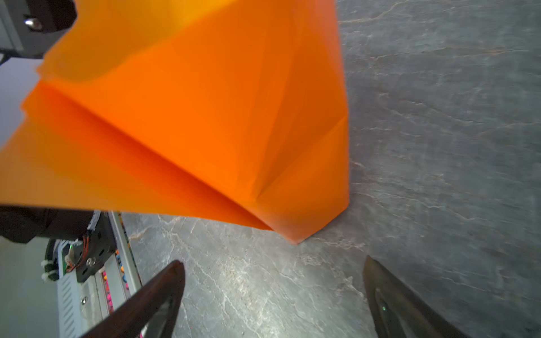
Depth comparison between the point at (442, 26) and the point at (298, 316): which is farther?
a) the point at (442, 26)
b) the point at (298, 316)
a)
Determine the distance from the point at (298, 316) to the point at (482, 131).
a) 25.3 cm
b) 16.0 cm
a)
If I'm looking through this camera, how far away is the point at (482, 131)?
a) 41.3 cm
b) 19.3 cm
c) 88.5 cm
b)
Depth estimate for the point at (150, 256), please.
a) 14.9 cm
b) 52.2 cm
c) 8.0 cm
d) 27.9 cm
d)
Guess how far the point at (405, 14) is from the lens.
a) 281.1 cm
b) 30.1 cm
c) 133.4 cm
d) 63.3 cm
b)
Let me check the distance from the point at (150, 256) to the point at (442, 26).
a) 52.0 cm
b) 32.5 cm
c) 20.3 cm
a)
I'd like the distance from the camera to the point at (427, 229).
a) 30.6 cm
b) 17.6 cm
b)
